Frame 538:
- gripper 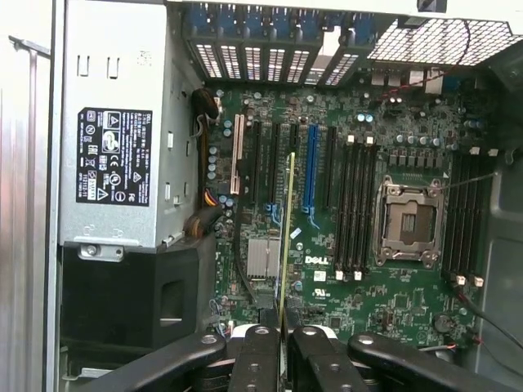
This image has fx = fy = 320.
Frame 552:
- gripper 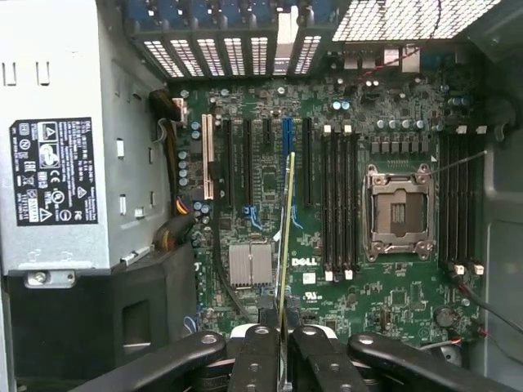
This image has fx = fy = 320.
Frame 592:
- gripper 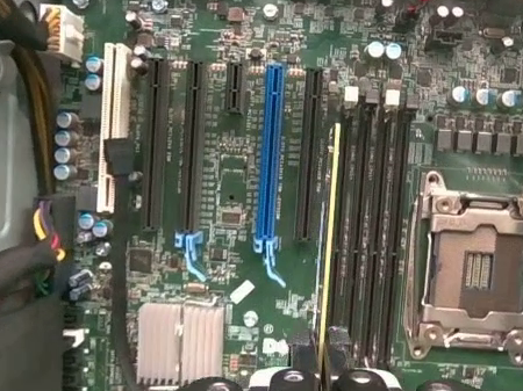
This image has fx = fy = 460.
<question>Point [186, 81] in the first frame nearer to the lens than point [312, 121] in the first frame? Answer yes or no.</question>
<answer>Yes.</answer>
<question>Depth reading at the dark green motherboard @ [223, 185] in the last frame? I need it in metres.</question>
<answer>Roughly 0.248 m.</answer>
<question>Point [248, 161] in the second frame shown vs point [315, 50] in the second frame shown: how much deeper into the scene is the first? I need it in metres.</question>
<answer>Point [248, 161] in the second frame shown is farther by 0.065 m.</answer>
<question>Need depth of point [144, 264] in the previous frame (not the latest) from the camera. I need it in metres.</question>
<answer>About 0.222 m from the camera.</answer>
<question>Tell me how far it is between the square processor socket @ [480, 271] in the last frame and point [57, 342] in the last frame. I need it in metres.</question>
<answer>approx 0.220 m</answer>
